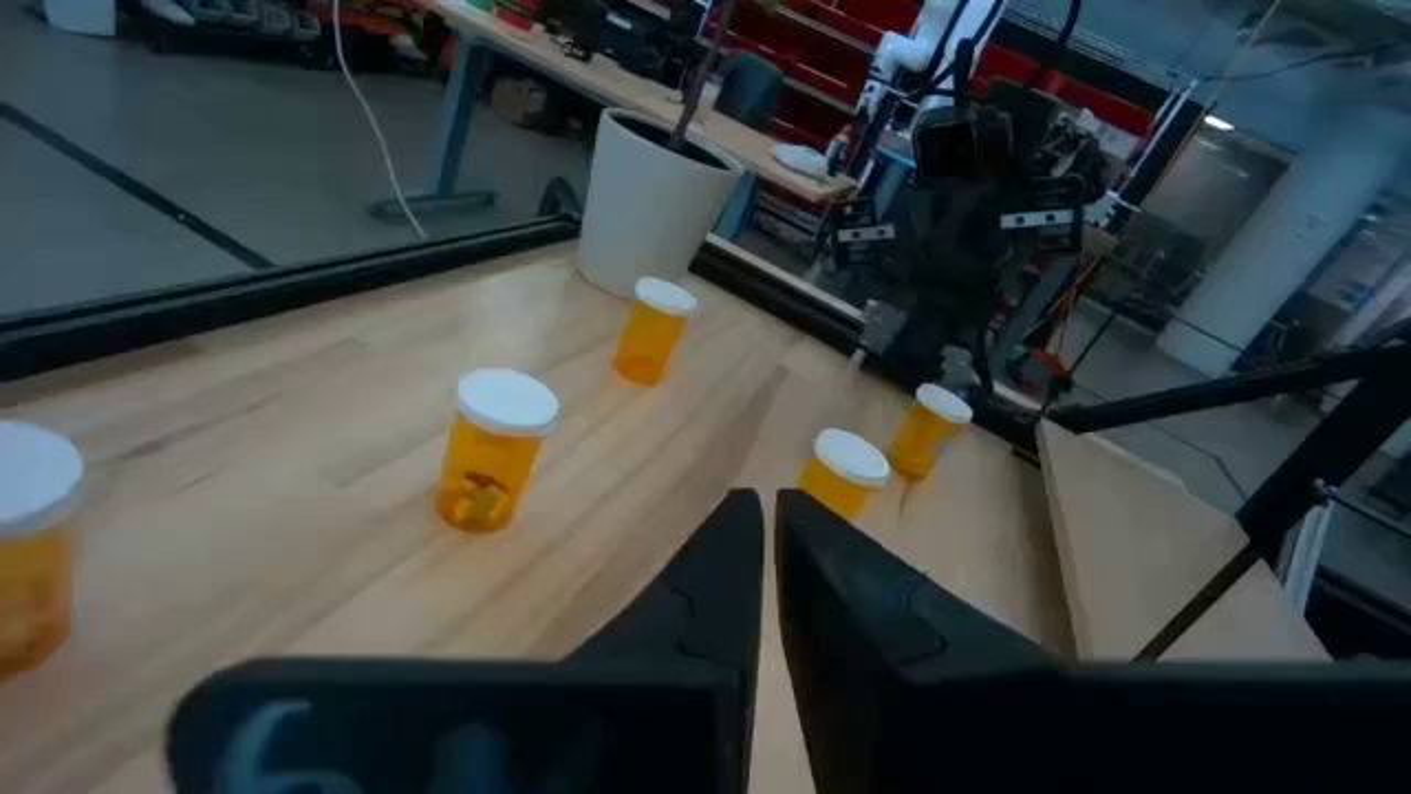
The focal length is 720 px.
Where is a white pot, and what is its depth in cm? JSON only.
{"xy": [658, 195], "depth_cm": 59.5}
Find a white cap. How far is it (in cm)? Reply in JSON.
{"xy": [40, 464], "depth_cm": 20.0}
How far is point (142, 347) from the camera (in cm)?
35.0
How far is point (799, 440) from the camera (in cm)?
54.7
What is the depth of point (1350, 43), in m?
3.779
